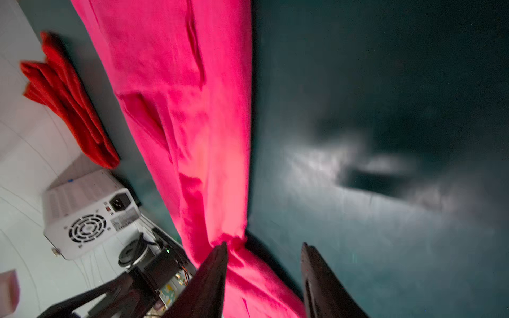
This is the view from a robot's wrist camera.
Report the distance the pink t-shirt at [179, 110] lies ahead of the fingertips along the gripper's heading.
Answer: around 0.095 m
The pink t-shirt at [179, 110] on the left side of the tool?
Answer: yes
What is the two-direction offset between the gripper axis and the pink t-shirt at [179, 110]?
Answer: 0.070 m left / 0.052 m up
